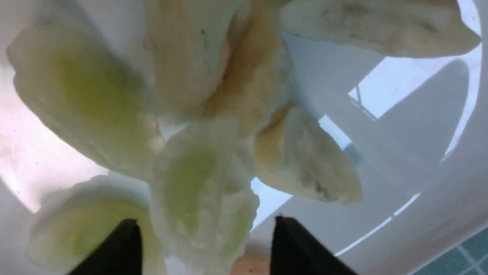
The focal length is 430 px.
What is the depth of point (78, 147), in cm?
13.5
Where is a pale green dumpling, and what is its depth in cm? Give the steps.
Pixel: (85, 95)
Endpoints: (57, 135), (121, 61)
Apparent span = √((121 − 57)² + (135 − 61)²) = 98 px
Actual span ≈ 3.0 cm
Distance = focal length × actual span / apparent span = 430 × 3.0 / 98 = 13.2 cm
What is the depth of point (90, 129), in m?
0.131
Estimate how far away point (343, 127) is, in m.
0.170
